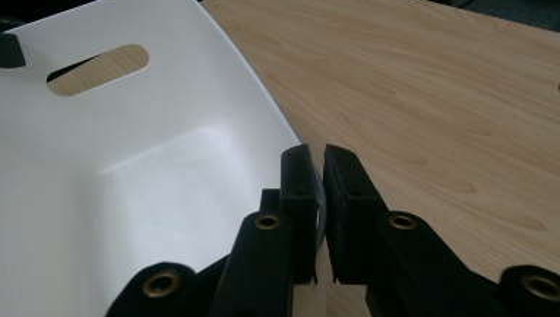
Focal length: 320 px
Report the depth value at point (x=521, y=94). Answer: About 0.303 m
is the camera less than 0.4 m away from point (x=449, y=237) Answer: Yes
